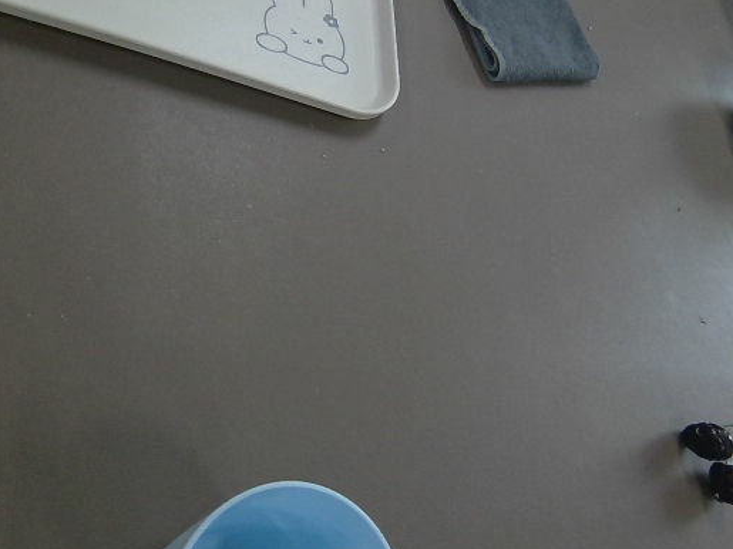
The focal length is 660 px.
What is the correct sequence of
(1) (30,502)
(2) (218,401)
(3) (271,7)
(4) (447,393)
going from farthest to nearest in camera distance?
(3) (271,7) → (4) (447,393) → (2) (218,401) → (1) (30,502)

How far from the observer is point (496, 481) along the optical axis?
1.130 feet

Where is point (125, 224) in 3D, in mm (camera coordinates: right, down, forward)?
(-108, -23, 292)

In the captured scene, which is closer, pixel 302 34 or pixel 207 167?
pixel 207 167

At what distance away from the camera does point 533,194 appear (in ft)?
1.47

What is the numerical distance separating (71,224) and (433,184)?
21.1 cm

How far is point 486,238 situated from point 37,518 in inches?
11.12

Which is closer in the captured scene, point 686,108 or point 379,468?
point 379,468

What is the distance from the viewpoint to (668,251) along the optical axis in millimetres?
506

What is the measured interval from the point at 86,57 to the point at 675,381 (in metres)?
0.41

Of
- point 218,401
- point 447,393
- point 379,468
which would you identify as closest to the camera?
point 218,401

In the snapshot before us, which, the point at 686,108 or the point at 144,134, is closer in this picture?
the point at 144,134

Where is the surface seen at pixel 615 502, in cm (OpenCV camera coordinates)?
(14.1, 12.9, 38.2)

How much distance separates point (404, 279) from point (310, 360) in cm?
7.8

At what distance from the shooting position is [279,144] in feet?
1.16

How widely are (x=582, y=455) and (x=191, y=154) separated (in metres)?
0.27

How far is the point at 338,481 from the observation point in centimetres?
29.9

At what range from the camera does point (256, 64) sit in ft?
1.20

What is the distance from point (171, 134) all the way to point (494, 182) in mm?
210

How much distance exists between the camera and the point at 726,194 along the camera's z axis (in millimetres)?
585

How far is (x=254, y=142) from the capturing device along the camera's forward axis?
1.136 feet

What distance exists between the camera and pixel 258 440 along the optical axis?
287 mm

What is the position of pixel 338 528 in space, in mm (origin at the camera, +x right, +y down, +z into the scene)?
(-10, 84, 220)
